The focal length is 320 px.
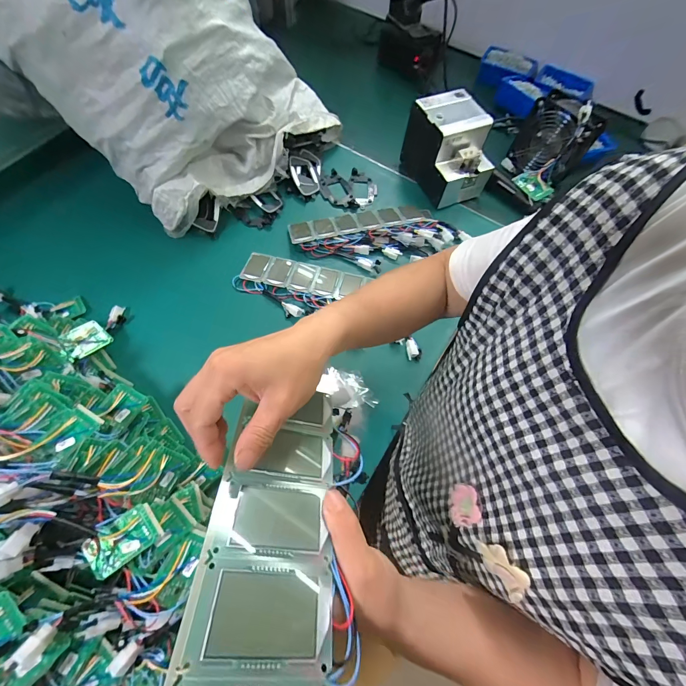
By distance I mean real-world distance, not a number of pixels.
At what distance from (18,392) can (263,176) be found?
57.7 centimetres

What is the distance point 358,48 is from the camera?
1004 millimetres

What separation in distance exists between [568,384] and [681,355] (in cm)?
5.7

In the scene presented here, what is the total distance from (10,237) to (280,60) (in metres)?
0.66

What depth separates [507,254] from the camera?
0.27 meters

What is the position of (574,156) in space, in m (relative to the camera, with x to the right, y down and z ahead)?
(0.539, -0.435, 0.736)

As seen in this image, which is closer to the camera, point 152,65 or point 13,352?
point 13,352

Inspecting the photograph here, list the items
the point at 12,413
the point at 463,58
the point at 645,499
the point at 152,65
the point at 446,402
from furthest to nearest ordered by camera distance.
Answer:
the point at 463,58 → the point at 152,65 → the point at 12,413 → the point at 446,402 → the point at 645,499

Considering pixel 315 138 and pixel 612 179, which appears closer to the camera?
pixel 612 179

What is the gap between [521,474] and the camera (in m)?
0.23

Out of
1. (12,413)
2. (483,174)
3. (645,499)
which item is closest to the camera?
(645,499)

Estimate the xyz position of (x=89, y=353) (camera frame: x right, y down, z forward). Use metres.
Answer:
(-0.423, 0.018, 0.528)

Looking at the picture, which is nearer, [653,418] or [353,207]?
[653,418]

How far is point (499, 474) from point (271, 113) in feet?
2.50

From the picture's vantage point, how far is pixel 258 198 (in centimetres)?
71.3

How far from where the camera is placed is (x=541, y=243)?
0.25m

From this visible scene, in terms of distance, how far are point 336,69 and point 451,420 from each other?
131.8 centimetres

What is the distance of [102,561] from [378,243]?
2.205ft

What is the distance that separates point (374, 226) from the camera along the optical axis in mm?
678

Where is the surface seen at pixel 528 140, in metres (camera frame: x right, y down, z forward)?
(0.444, -0.484, 0.757)

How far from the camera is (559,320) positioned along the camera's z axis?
22.7 cm

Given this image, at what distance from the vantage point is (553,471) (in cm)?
21.0

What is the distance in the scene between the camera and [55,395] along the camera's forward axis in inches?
16.75
